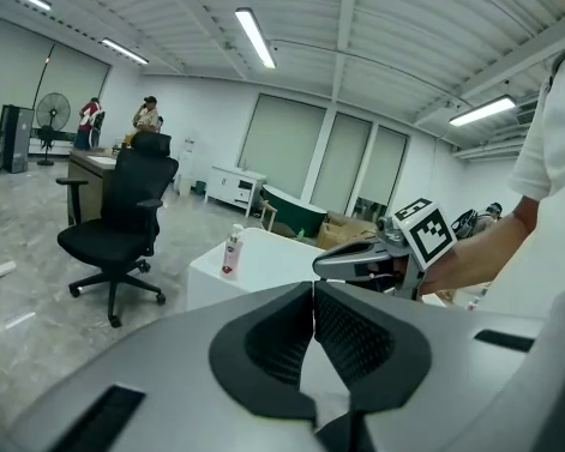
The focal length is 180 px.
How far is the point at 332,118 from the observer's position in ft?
10.138

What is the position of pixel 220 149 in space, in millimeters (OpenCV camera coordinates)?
(-1370, -1592, 3617)

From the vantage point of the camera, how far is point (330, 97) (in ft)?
9.226

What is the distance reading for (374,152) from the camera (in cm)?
310.1

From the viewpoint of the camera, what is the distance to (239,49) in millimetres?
2238

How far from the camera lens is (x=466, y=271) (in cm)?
18.1

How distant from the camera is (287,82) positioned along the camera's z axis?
2898mm

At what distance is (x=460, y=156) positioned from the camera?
2.470 m

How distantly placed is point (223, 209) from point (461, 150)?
498.5 centimetres

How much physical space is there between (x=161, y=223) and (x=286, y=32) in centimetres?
299.4

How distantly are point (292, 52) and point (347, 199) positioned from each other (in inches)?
112.54

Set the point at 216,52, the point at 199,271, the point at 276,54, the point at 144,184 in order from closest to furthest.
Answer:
1. the point at 199,271
2. the point at 144,184
3. the point at 276,54
4. the point at 216,52

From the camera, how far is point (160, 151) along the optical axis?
1.210 meters

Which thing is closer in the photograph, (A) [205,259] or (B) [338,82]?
(A) [205,259]

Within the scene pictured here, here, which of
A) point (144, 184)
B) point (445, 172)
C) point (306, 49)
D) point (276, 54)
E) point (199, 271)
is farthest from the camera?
point (445, 172)

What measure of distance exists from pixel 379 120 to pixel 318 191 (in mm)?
1948

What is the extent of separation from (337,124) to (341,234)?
2.337 metres

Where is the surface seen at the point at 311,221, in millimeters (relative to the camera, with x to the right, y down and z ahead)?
(473, -75, 2983)

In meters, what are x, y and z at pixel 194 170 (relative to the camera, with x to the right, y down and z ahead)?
(-1.974, -1.167, 3.801)

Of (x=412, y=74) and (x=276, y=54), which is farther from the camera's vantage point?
(x=276, y=54)

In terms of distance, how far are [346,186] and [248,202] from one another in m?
1.929

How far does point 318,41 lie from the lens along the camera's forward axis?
161.9cm

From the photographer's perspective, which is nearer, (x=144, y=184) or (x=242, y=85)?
(x=144, y=184)
